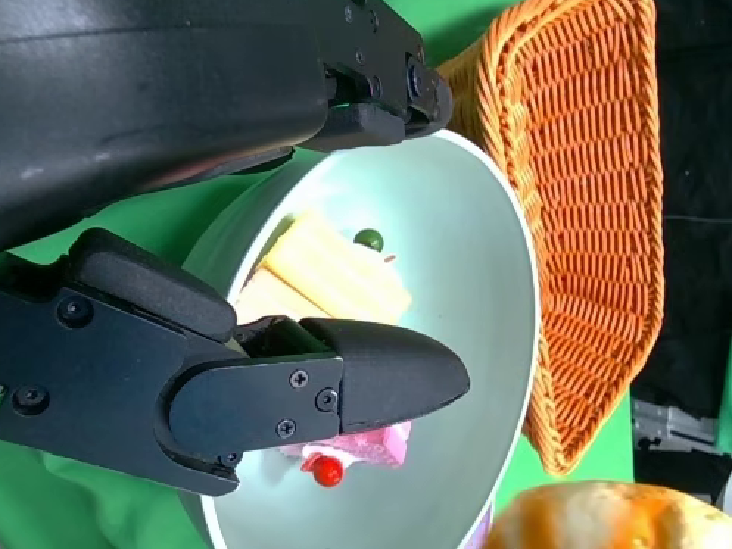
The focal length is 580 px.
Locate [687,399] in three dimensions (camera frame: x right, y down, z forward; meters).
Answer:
(0.549, 0.215, 0.997)

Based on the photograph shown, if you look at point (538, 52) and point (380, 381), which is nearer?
point (380, 381)

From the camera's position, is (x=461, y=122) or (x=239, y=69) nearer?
(x=239, y=69)

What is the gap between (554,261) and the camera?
1.591 feet

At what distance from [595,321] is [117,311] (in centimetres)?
46.8

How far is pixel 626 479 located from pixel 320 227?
672 mm

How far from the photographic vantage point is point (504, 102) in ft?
0.893

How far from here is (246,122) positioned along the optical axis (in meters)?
0.075

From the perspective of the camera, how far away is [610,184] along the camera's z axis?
0.437 meters

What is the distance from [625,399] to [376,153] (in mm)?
599

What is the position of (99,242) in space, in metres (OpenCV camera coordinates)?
(-0.038, -0.005, 0.080)

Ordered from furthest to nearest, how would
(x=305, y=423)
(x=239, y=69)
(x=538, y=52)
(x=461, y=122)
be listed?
(x=538, y=52) → (x=461, y=122) → (x=305, y=423) → (x=239, y=69)

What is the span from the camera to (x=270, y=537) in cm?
24.4

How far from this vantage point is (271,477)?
269 millimetres

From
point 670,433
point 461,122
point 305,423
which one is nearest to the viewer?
point 305,423

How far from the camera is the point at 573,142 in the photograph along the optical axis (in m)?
0.431

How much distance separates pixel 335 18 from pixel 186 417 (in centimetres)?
7.8

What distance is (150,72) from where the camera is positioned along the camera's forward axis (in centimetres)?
6.3

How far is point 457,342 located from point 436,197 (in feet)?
0.309

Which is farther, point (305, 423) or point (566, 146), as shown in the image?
point (566, 146)

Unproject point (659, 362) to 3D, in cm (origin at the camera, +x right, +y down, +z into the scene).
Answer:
(49.9, 15.1, 99.3)

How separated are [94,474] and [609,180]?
38.9 cm

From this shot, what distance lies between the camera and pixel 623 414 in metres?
0.712
